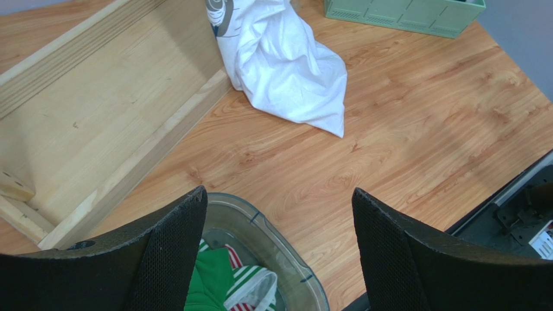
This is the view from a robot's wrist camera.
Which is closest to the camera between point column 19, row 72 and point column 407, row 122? Point column 19, row 72
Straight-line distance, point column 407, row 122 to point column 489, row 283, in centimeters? Around 55.5 cm
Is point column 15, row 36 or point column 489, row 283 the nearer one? Point column 489, row 283
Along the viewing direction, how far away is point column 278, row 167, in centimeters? Around 47.5 cm
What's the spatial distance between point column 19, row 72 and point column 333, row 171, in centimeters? Around 50.1 cm
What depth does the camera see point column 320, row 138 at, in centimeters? Around 50.9 cm
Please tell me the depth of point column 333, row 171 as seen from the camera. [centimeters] Around 49.0 cm
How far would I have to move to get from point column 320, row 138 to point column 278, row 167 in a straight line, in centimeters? Around 9.7 cm
